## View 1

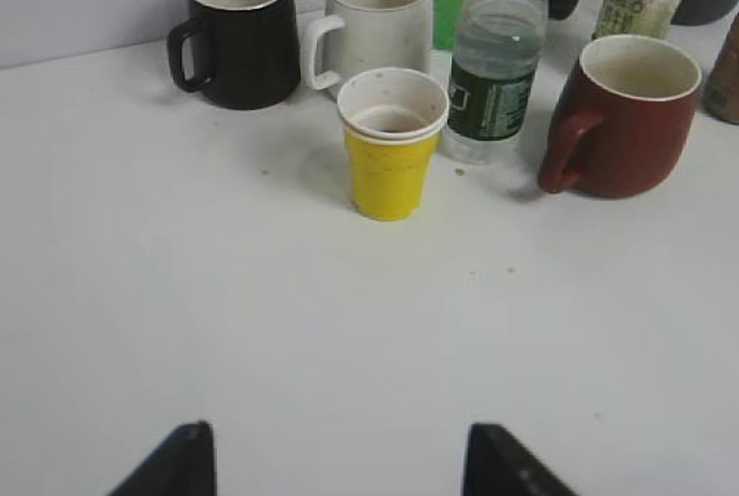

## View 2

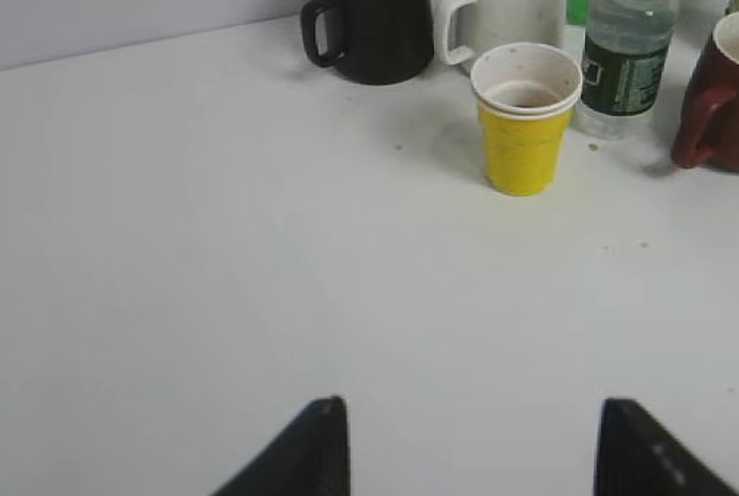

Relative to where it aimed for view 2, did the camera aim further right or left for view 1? right
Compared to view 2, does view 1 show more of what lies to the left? no
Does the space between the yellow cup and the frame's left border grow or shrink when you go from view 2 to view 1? shrink
